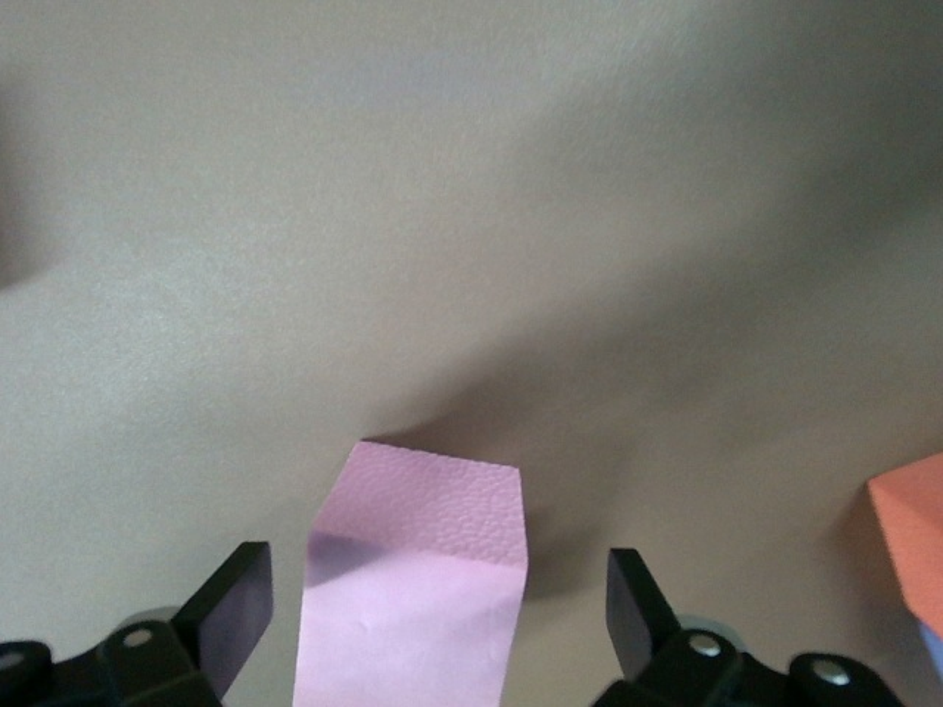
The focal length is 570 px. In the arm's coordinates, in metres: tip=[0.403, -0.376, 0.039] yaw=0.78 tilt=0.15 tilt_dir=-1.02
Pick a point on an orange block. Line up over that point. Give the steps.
Orange block: pixel (912, 538)
Where the gripper would land: (440, 575)
Error right in the picture ≈ 0.152 m
Error up in the picture ≈ -0.004 m
Picture right, in the arm's axes = (cos(yaw), sin(yaw)) = (cos(0.78), sin(0.78)) = (0.711, 0.703)
Picture up, in the arm's axes = (-sin(yaw), cos(yaw)) = (-0.703, 0.711)
Move = error right × picture right + error up × picture up = 0.152 × (0.711, 0.703) + (-0.004) × (-0.703, 0.711) = (0.111, 0.104) m
Goal = tip + move = (0.403, -0.376) + (0.111, 0.104) = (0.514, -0.272) m
Length of the move = √(0.111² + 0.104²) = 0.152 m
Already lined up (within 0.02 m)? 0.152 ≥ 0.02, so no
